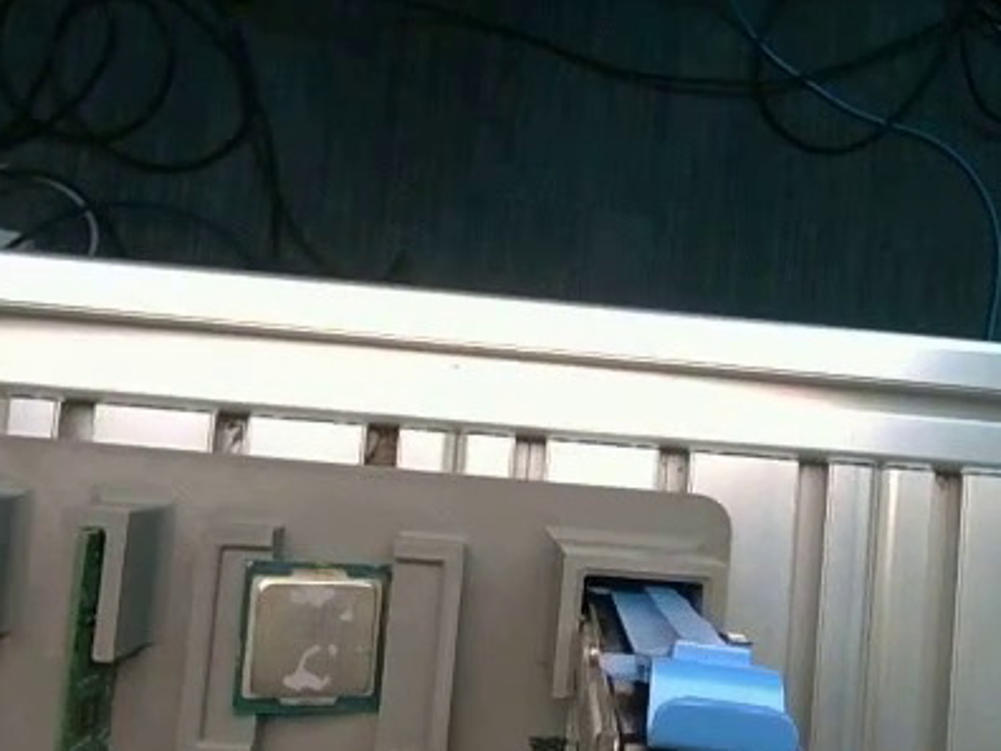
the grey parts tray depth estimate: 0.248 m
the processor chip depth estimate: 0.249 m
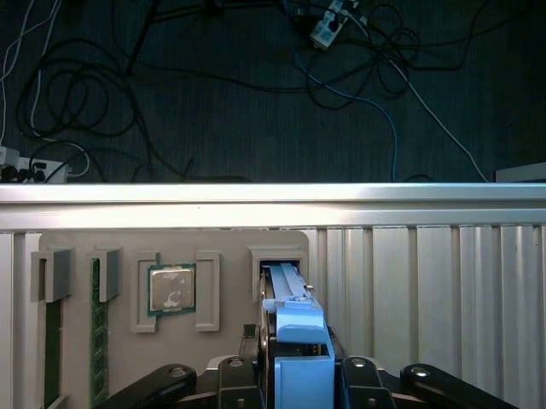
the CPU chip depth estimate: 0.247 m
